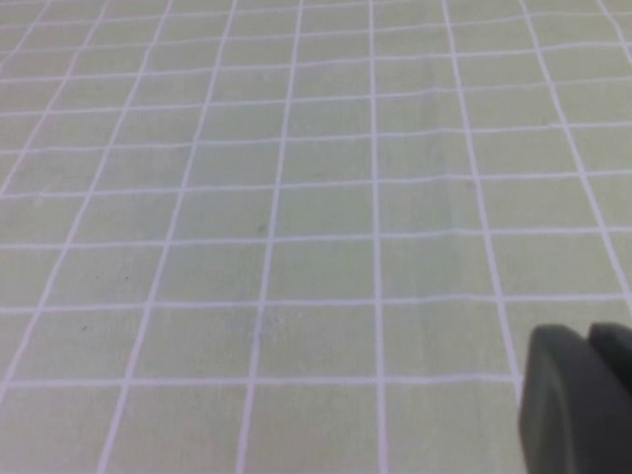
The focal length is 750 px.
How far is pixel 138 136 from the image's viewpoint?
41.7cm

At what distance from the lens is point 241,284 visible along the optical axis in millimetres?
323

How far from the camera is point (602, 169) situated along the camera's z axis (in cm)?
36.2

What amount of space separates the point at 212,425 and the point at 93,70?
291 millimetres

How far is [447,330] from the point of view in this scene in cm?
29.5

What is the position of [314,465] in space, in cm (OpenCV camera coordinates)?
(-0.1, 7.8, 25.5)

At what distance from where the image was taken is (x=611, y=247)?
32.3 centimetres

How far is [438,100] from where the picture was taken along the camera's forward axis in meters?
0.421

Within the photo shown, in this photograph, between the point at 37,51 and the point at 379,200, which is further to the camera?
the point at 37,51

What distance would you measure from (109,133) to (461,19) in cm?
23.6

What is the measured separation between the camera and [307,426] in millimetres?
266

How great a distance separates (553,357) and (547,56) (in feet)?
1.232

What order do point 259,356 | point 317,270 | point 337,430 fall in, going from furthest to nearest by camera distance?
point 317,270
point 259,356
point 337,430

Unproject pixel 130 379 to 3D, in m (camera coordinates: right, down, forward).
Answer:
(-0.072, 0.055, 0.288)

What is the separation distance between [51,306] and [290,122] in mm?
166

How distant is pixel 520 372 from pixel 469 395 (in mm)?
22

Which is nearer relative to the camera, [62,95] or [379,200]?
[379,200]

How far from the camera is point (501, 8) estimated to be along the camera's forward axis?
498mm

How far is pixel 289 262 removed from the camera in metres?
0.331

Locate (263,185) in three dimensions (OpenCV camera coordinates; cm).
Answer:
(-2.6, -2.6, 37.5)

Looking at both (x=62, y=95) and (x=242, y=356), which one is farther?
(x=62, y=95)

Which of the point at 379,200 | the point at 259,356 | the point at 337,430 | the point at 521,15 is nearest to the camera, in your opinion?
the point at 337,430

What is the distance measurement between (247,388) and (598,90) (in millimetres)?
261
